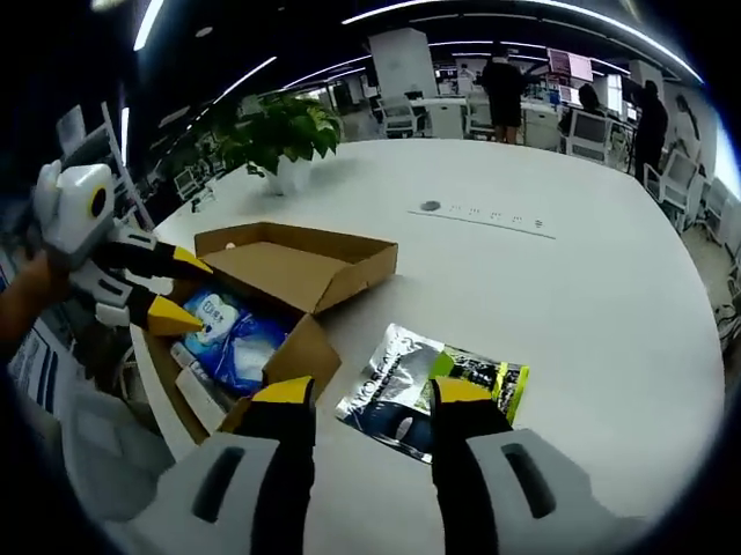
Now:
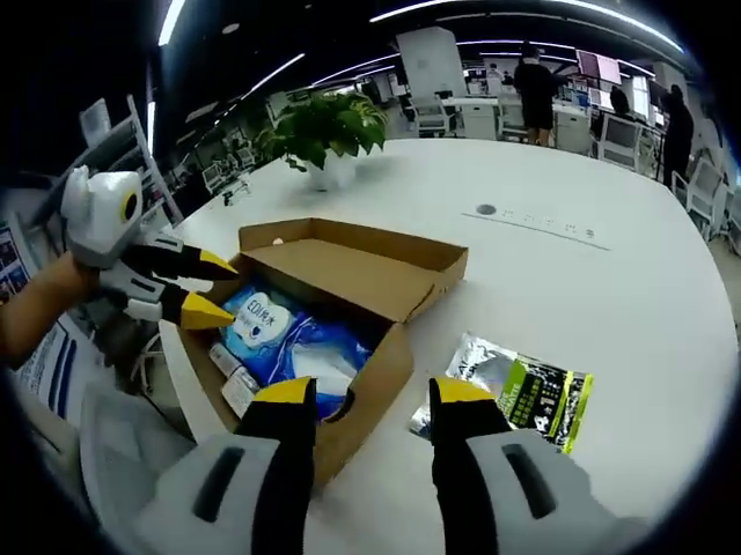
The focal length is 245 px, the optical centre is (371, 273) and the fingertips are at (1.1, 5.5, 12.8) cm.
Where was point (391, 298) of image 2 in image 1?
[312, 293]
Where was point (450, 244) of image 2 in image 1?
[380, 240]
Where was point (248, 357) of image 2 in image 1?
[201, 353]
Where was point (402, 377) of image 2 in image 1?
[329, 368]
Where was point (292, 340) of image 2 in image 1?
[234, 334]
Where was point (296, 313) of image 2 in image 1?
[240, 311]
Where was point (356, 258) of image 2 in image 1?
[295, 258]
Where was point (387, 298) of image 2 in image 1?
[307, 293]
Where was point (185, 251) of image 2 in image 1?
[159, 248]
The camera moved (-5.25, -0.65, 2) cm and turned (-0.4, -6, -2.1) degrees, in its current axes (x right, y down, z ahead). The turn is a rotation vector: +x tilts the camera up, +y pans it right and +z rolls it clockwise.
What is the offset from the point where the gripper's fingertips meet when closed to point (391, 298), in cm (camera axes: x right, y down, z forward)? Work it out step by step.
Same point in image 1: (312, 293)
Lens distortion: small
Corrected for the turn = (312, 293) rotated by (0.4, 6, 2.1) degrees = (338, 289)
Shift in x = 338 - 391 = -53 px
Pixels from centre = 338 - 371 = -33 px
Depth = (focal length × move right - pixels from centre × move ahead) / shift = (245 × (-5.25) - (-33) × 2) / (-53) = (-1286.25 - (-66)) / (-53) = -1220.25 / (-53) = 23.0 cm
Right of the camera = (x - centre x) × depth / focal length = (391 - 371) × 23.0 / 245 = 1.9 cm
Down from the camera = (y - centre y) × depth / focal length = (298 - 273) × 23.0 / 245 = 2.3 cm
Offset = (right, down, depth) - fingertips = (1.9, 2.3, 23.0) - (1.1, 5.5, 12.8) = (0.8, -3.2, 10.2) cm
If I closed now, would that point be between the fingertips? no
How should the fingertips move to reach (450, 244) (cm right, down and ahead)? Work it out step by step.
Same point in image 1: (380, 240)
Lens distortion: too large to triangulate
Depth ≈ 29.7 cm
Right of the camera ≈ 10.1 cm
Down from the camera ≈ -3.7 cm
Offset = (right, down, depth) - fingertips = (10.1, -3.7, 29.7) - (1.1, 5.5, 12.8) = (9.0, -9.2, 16.9) cm
If I closed now, would that point be between the fingertips? no
